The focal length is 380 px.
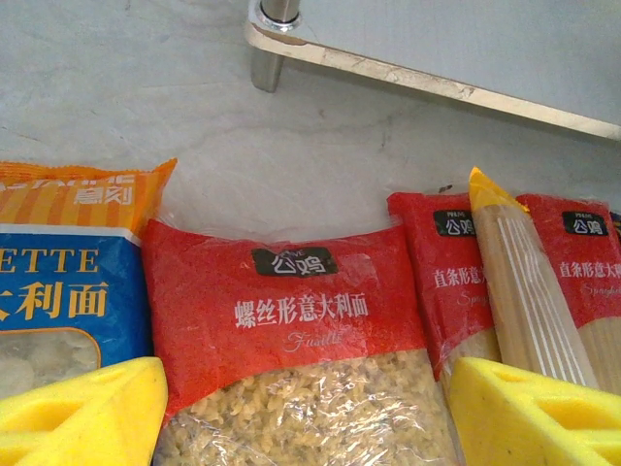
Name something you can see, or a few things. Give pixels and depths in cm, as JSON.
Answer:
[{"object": "red bag", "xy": [290, 320], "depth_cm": 19.6}, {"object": "blue-and-orange bag", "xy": [59, 292], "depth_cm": 16.9}]

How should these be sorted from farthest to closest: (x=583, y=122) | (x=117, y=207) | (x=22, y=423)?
(x=583, y=122) → (x=117, y=207) → (x=22, y=423)

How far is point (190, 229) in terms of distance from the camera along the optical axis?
25.3cm

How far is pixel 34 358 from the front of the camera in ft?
0.53

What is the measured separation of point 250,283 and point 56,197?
107 mm

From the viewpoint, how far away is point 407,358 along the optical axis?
218 millimetres

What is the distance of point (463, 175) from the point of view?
13.03 inches

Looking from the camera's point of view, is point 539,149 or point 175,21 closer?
point 175,21

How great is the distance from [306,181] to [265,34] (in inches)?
4.07

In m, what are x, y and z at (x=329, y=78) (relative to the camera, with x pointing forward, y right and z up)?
(0.332, 0.022, 0.137)

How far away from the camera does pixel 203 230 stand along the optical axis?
0.26 meters

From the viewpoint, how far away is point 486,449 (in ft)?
0.25

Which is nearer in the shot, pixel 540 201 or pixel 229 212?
pixel 229 212

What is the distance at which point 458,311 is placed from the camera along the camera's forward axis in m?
0.25

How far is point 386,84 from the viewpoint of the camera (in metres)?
0.35

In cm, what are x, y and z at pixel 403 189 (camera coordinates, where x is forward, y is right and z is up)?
(30.9, 8.0, 3.6)

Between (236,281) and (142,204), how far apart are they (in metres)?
0.07

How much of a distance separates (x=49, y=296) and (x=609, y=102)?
1.374 ft
